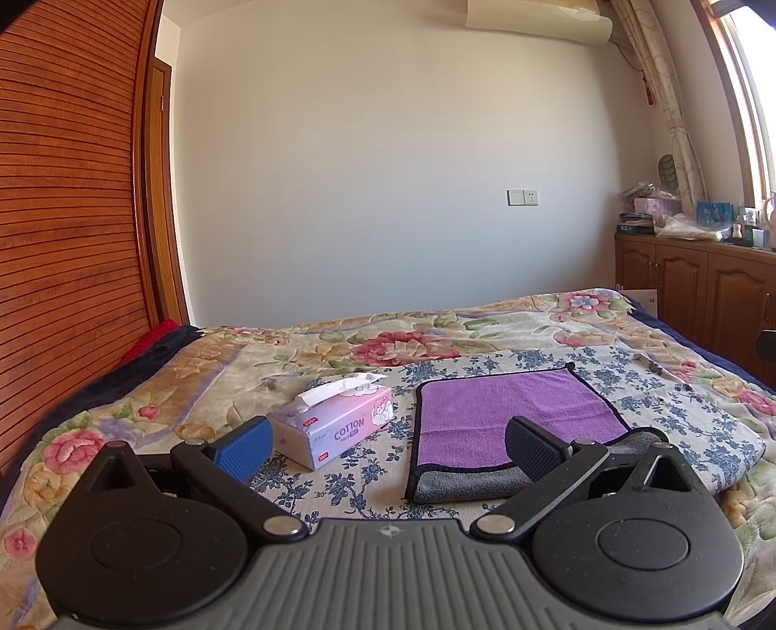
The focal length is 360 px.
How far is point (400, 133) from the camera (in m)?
1.622
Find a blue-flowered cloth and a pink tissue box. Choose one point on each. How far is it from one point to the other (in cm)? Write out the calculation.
Blue-flowered cloth: pixel (679, 412), depth ≈ 39.3 cm
Pink tissue box: pixel (335, 427), depth ≈ 41.7 cm
Gap across the image ≈ 48.7 cm
Depth gap = 41.7 − 39.3 = 2.4 cm
Distance = √(gap across the image² + depth gap²) = √(48.7² + 2.4²) = 48.8 cm
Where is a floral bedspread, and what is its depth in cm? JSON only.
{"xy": [146, 398], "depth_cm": 58.5}
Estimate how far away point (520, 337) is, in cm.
87.4
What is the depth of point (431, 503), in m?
0.328
